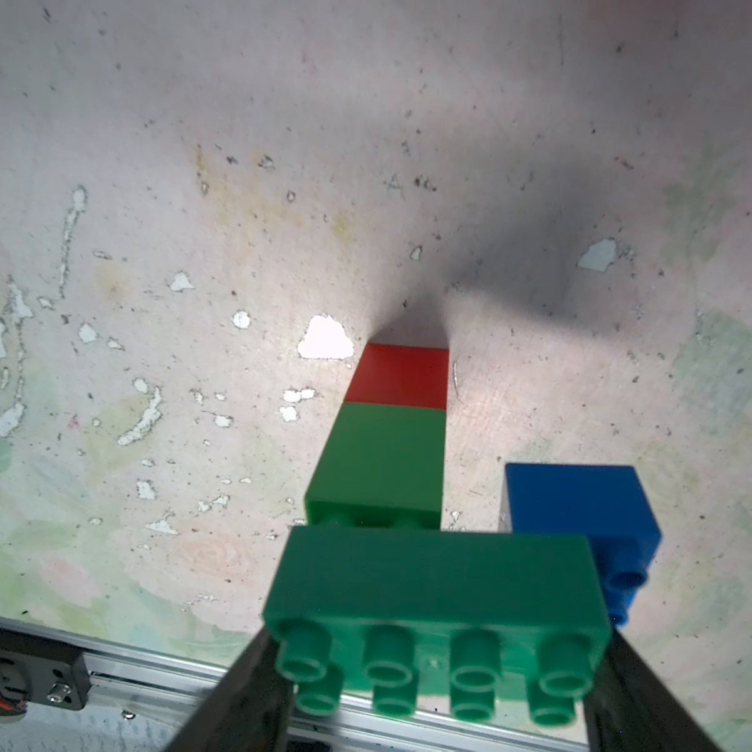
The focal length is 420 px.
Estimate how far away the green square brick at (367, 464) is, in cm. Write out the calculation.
Real size ~ 3.1 cm
Opposite edges: (318, 463), (443, 468)
Apparent size = sqrt((443 - 318)**2 + (468 - 463)**2) = 125 px
Depth = focal length * real size / apparent size = 420 * 3.1 / 125 = 10.4 cm
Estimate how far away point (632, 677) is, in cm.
7.3
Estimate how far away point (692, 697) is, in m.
0.277
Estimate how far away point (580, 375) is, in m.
0.163
